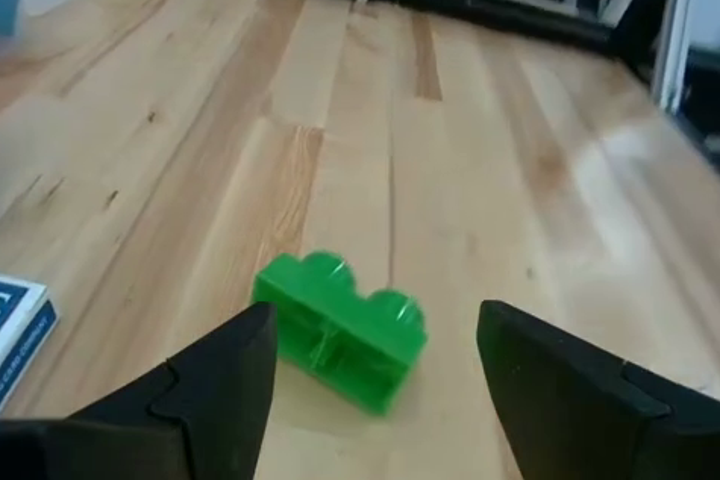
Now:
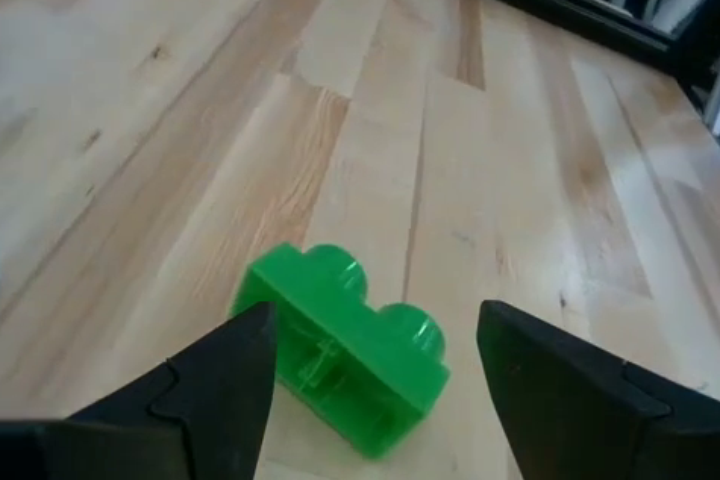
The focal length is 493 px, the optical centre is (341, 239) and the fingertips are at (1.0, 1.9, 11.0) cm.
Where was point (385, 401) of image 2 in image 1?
[381, 369]
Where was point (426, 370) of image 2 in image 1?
[411, 337]
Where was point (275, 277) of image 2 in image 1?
[280, 281]
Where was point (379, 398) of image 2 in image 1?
[377, 367]
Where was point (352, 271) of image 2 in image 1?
[342, 269]
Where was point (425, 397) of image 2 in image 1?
[411, 356]
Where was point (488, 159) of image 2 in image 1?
[453, 162]
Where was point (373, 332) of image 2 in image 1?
[365, 314]
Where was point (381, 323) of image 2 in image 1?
[370, 306]
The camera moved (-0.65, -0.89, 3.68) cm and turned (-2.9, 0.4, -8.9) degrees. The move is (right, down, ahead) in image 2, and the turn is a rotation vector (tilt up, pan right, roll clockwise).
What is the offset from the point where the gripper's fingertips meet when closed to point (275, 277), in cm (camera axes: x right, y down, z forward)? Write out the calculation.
In image 1: (280, 281)
Lens distortion: small
Without the rotation = (280, 281) rotated by (2.9, -0.4, 8.9) degrees = (273, 246)
Shift in y = 246 - 277 = -31 px
Pixels from centre = 246 - 239 = 7 px
Depth = (focal length * move down - pixels from centre * move ahead) / shift = (493 * (-0.89) - 7 * 3.68) / (-31) = (-438.77 - 25.76) / (-31) = -464.53 / (-31) = 15.0 cm
Right of the camera = (x - centre x) * depth / focal length = (275 - 341) * 15.0 / 493 = -2.0 cm
Down from the camera = (y - centre y) * depth / focal length = (277 - 239) * 15.0 / 493 = 1.2 cm
From the fingertips = (right, down, depth) - fingertips = (-2.0, 1.2, 15.0) - (1.0, 1.9, 11.0) = (-3.0, -0.7, 4.0) cm
Between the fingers? no
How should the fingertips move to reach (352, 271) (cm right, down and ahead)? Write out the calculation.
In image 1: (342, 269)
Lens distortion: small
Without the rotation = (342, 269) rotated by (2.9, -0.4, 8.9) degrees = (336, 244)
Shift in y = 244 - 271 = -27 px
Pixels from centre = 244 - 239 = 5 px
Depth = (focal length * move down - pixels from centre * move ahead) / shift = (493 * (-0.89) - 5 * 3.68) / (-27) = (-438.77 - 18.4) / (-27) = -457.17 / (-27) = 16.9 cm
Right of the camera = (x - centre x) * depth / focal length = (352 - 341) * 16.9 / 493 = 0.4 cm
Down from the camera = (y - centre y) * depth / focal length = (271 - 239) * 16.9 / 493 = 1.1 cm
From the fingertips = (right, down, depth) - fingertips = (0.4, 1.1, 16.9) - (1.0, 1.9, 11.0) = (-0.6, -0.8, 5.9) cm
Between the fingers? no
